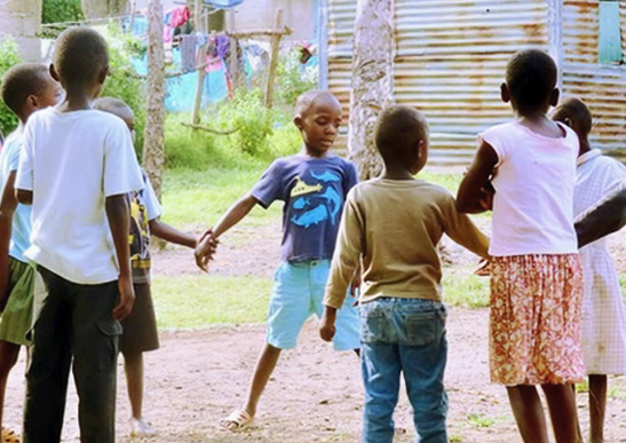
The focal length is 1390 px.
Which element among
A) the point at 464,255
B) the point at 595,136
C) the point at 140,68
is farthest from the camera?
the point at 140,68

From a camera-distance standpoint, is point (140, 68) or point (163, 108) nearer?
point (163, 108)

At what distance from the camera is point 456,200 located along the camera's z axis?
4.75 m

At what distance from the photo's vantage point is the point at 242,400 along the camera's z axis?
7294 mm

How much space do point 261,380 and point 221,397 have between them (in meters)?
0.98

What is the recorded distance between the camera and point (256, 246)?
13.9m

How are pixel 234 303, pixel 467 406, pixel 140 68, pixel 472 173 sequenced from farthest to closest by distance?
1. pixel 140 68
2. pixel 234 303
3. pixel 467 406
4. pixel 472 173

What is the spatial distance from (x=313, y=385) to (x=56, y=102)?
2.60 metres

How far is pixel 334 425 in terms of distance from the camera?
257 inches

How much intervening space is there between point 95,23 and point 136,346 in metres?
23.5

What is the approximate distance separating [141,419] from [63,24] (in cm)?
1950

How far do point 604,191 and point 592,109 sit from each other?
46.0 feet

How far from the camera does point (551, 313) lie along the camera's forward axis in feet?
15.2

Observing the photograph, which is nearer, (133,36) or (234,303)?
(234,303)

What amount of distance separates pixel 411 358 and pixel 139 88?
1621cm

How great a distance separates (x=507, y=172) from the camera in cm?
462

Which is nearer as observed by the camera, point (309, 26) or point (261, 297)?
point (261, 297)

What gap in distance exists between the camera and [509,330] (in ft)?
15.2

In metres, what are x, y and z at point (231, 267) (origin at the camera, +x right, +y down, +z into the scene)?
(-0.74, 0.42, 12.62)

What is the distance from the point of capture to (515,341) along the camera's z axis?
15.2 feet

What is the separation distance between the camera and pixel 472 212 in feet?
15.5

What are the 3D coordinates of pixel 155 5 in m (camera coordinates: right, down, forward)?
(-1.65, -2.26, 14.60)

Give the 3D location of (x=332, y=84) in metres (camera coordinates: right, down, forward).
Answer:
(0.29, -2.07, 20.93)
